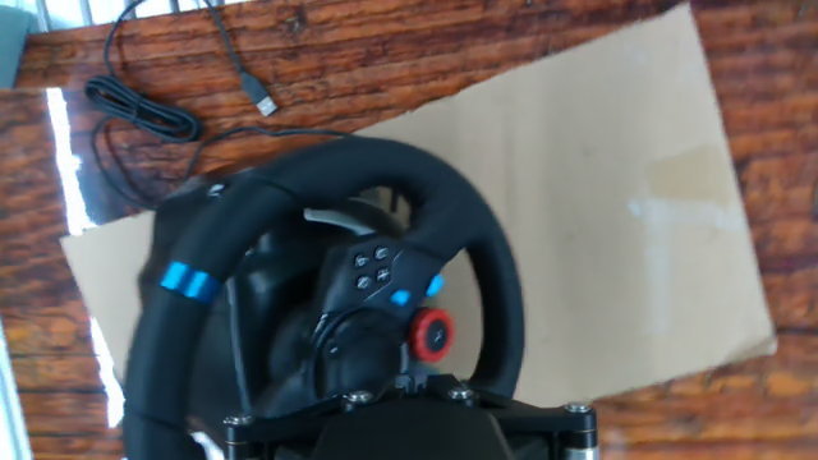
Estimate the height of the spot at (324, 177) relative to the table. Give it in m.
Around 0.196 metres.
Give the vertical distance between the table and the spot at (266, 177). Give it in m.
Around 0.219 metres.
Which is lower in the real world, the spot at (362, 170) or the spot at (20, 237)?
The spot at (20, 237).
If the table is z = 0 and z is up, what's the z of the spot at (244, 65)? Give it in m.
Around 0.000 metres.
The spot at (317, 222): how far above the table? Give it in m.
Around 0.125 metres.
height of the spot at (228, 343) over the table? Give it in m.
Around 0.155 metres.
